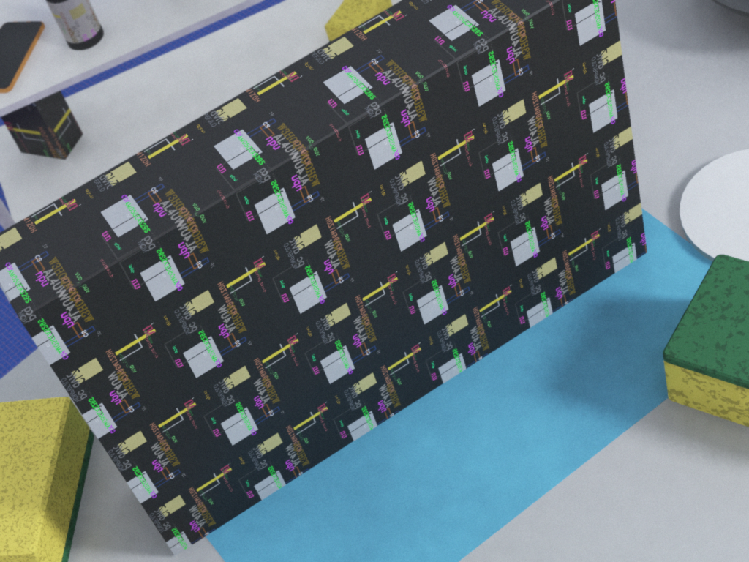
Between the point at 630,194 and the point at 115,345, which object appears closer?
the point at 115,345

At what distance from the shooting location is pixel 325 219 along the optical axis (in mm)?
638

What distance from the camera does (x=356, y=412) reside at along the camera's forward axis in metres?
0.732

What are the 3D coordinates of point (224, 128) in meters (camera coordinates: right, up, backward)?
(-0.065, 0.066, -0.627)

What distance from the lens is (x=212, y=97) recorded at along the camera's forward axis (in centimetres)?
238.1

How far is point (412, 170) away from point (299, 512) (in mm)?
190

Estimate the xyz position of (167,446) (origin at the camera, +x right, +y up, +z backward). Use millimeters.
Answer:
(-95, -76, -673)

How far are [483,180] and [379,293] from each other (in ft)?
0.237

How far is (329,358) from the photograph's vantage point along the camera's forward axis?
2.283ft

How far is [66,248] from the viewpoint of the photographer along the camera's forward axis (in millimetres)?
601

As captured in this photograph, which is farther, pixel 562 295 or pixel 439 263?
pixel 562 295

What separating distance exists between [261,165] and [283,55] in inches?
72.25

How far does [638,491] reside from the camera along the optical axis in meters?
0.690

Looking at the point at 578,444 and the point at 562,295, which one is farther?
the point at 562,295

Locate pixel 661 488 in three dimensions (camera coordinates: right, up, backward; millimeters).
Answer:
(136, -98, -689)

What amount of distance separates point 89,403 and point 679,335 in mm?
278

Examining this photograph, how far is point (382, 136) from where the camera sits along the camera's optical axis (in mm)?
626

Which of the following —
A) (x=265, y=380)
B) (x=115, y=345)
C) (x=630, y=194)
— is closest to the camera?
(x=115, y=345)

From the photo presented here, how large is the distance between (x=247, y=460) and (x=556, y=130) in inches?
8.57

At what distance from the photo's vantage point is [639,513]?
2.240ft

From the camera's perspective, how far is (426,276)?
69.7 centimetres

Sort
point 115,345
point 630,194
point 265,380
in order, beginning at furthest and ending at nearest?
point 630,194 > point 265,380 > point 115,345

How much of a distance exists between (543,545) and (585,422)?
2.78 inches
